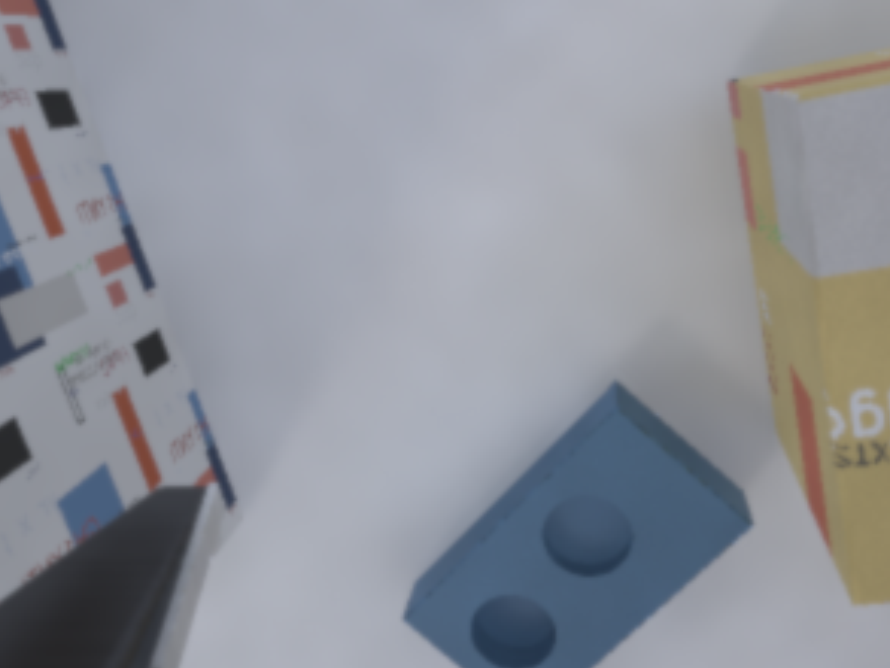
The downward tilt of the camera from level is 71 deg.
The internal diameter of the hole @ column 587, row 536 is 18 millimeters.
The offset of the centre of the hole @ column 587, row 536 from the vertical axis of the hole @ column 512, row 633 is 27 millimeters.
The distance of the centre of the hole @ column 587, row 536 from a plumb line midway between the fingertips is 45 millimeters.
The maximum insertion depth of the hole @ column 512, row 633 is 8 millimeters.
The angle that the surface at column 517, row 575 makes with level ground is 0 deg.
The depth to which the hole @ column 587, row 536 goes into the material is 5 millimeters.
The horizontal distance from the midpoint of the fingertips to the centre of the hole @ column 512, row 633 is 69 millimeters.
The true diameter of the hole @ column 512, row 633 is 18 millimeters.
